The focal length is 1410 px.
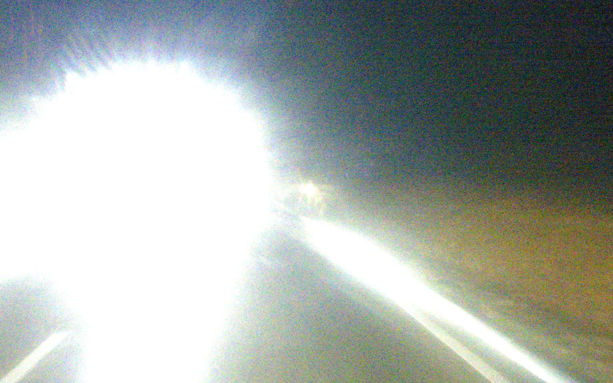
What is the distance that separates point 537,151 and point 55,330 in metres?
20.4

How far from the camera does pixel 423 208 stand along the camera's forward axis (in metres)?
34.1

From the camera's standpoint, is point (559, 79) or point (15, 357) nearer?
point (15, 357)

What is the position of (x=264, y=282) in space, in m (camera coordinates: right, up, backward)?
(-0.56, -1.20, -18.87)

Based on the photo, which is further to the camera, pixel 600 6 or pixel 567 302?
pixel 600 6

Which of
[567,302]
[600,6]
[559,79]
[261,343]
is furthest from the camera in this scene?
[559,79]

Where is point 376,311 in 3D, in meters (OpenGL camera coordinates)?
(0.75, -1.29, -15.30)

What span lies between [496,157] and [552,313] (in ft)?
73.9

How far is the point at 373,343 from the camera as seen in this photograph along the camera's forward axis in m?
12.6

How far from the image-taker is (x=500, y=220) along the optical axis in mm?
23523

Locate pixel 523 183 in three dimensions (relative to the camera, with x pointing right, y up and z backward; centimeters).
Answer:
(408, 15, -2670)

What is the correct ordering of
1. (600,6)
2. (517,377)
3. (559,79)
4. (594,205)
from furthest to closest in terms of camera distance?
1. (559,79)
2. (600,6)
3. (594,205)
4. (517,377)

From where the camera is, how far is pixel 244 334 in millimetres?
12973

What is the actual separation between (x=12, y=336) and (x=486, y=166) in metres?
25.3

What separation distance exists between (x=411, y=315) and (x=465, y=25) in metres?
29.7

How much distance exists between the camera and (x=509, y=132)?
3165 centimetres

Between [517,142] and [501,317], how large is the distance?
61.2 feet

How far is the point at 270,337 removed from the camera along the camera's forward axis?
12731mm

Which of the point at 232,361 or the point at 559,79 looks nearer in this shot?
the point at 232,361

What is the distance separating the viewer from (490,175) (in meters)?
32.3

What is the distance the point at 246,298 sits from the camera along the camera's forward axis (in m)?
16.6

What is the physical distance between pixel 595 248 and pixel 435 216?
506 inches

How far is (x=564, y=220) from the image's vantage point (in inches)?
760
